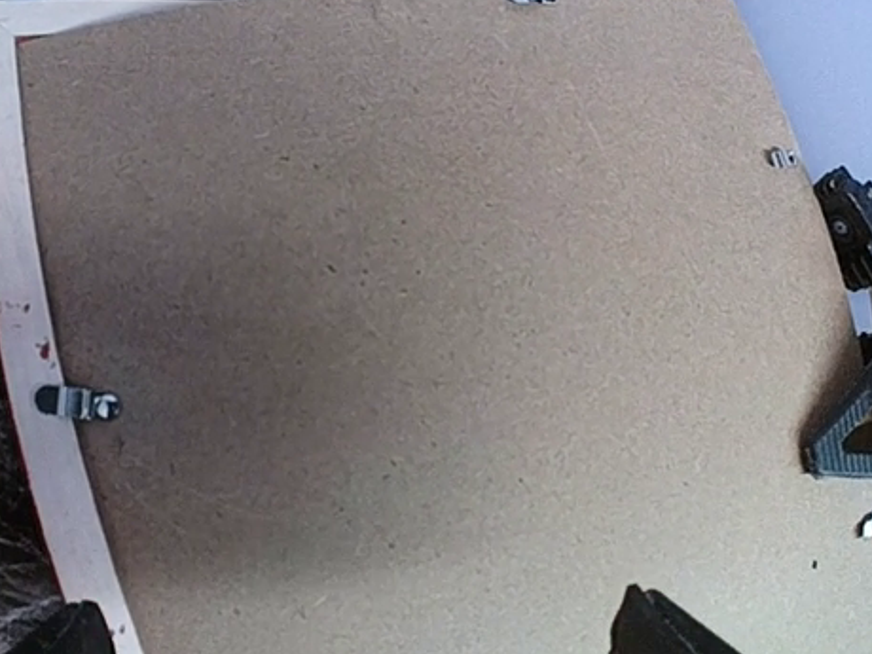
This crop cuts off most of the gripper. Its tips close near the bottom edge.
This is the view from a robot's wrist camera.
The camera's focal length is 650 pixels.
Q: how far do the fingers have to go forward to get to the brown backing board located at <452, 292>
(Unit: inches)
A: 4.5
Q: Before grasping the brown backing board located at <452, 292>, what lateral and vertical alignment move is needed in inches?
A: 1.1 right, 0.4 up
